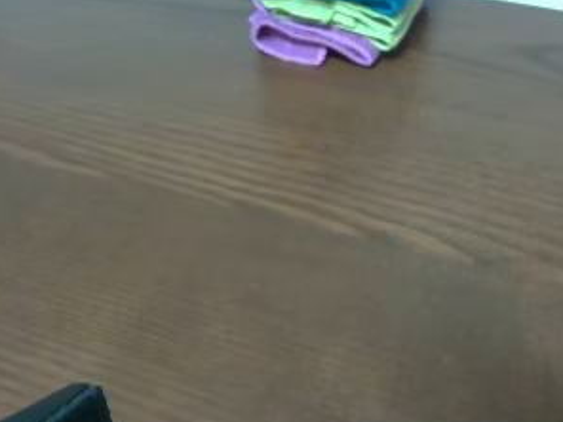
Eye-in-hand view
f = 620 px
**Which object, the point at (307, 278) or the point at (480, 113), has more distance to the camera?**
It would be the point at (480, 113).

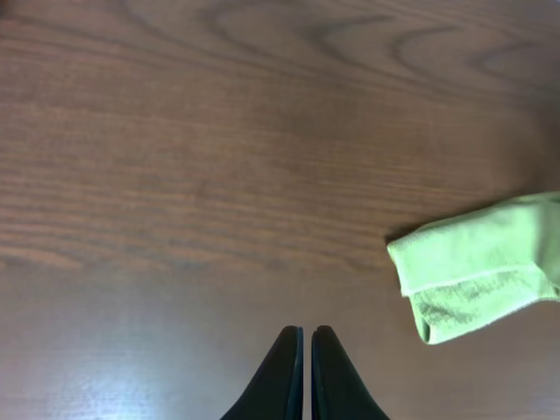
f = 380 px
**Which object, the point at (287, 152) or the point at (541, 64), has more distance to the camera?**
It would be the point at (541, 64).

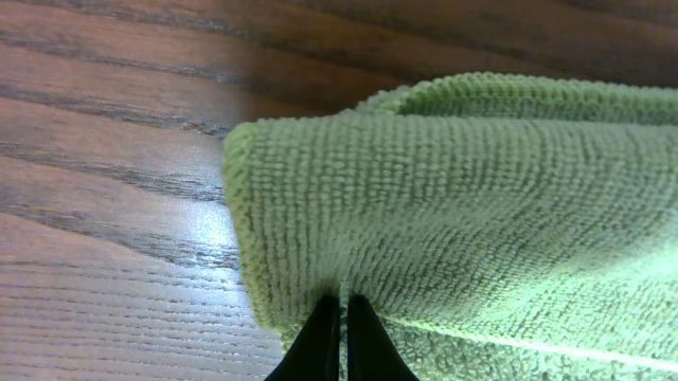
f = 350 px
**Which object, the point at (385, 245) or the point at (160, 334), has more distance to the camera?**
It would be the point at (160, 334).

